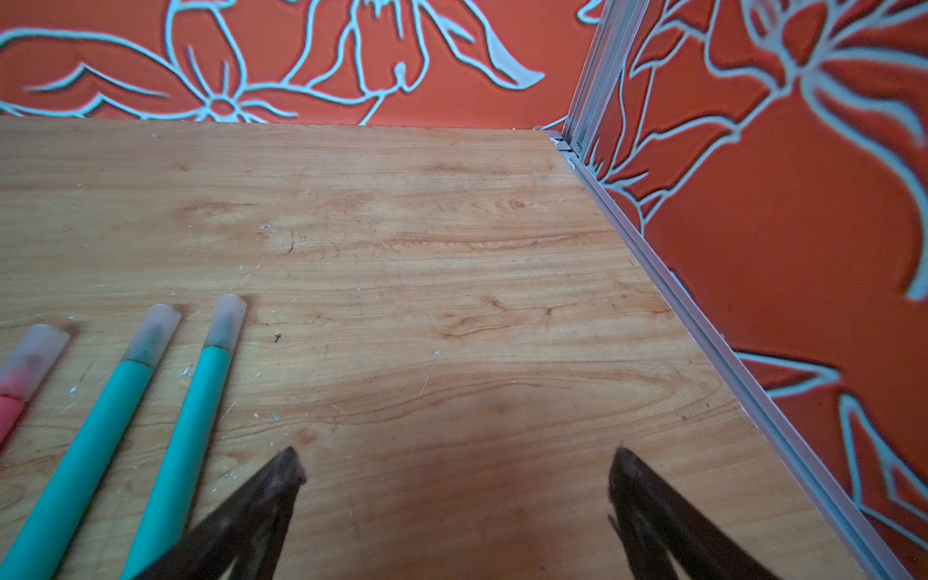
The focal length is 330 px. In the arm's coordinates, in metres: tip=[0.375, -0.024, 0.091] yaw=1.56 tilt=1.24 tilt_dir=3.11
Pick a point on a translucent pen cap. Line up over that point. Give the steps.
Translucent pen cap: at (230, 309)
Where the gripper would land: (437, 523)
Error right in the image ≈ -0.130 m
Error up in the image ≈ 0.100 m
Image right, in the arm's axes = (cos(yaw), sin(yaw)) = (cos(1.56), sin(1.56)) = (0.011, 1.000)
Image up, in the arm's axes = (-sin(yaw), cos(yaw)) = (-1.000, 0.011)
Move = error right × image right + error up × image up = -0.130 × (0.011, 1.000) + 0.100 × (-1.000, 0.011) = (-0.101, -0.129) m
New position = tip + move = (0.375, -0.024) + (-0.101, -0.129) = (0.274, -0.153) m
Length of the move = √((-0.101)² + (-0.129)²) = 0.164 m
Lined up before the move (within 0.02 m)? 0.164 ≥ 0.02, so no
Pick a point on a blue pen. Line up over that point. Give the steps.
Blue pen: at (162, 524)
Where the gripper would land: (437, 523)
Error right in the image ≈ -0.110 m
Error up in the image ≈ -0.003 m
Image right, in the arm's axes = (cos(yaw), sin(yaw)) = (cos(1.56), sin(1.56)) = (0.011, 1.000)
Image up, in the arm's axes = (-sin(yaw), cos(yaw)) = (-1.000, 0.011)
Move = error right × image right + error up × image up = -0.110 × (0.011, 1.000) + (-0.003) × (-1.000, 0.011) = (0.002, -0.110) m
New position = tip + move = (0.375, -0.024) + (0.002, -0.110) = (0.377, -0.134) m
Length of the move = √(0.002² + (-0.110)²) = 0.110 m
Lined up before the move (within 0.02 m)? 0.110 ≥ 0.02, so no
